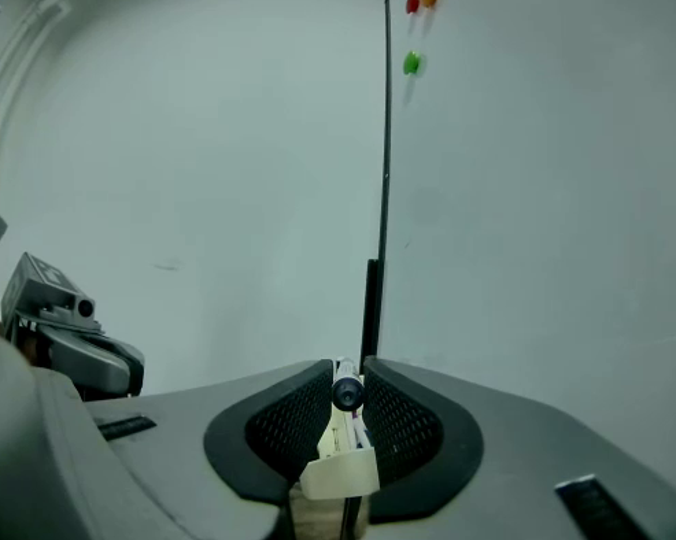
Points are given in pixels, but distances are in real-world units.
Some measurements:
For the log: distance between the point at (509,166) and the point at (513,122)? A rough figure will do.
~2 cm.

Depth reading at the point at (314,97)? A rough figure will do.
~61 cm.

Which of the two, the point at (461,281) or the point at (520,156), is further from the camera?
The point at (461,281).

Tell me how far into the scene the point at (509,166) sits, measured from the camera. A rough figure will do.
~7 cm.

Assess if the point at (458,285) is at a larger distance from the camera than the point at (418,383). Reply YES or NO.
YES.

